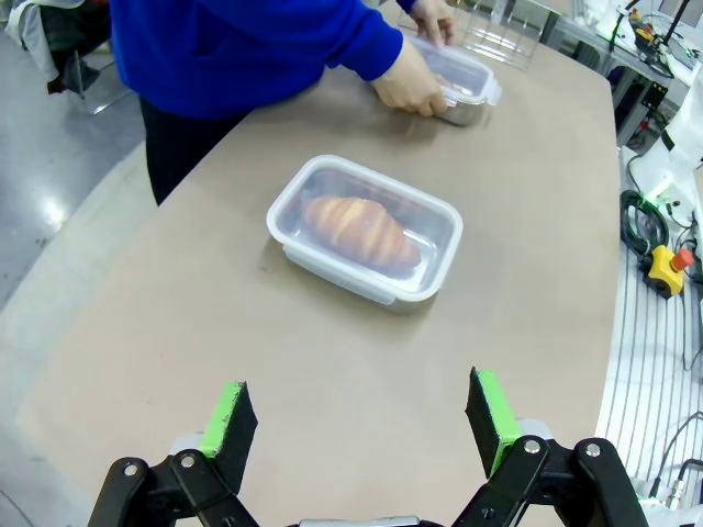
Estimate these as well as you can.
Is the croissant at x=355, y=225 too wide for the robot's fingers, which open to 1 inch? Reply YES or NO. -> YES
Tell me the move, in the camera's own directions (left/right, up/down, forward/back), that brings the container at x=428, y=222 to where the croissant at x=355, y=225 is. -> Left: 3.3 inches; down: 0.2 inches; back: 0.6 inches
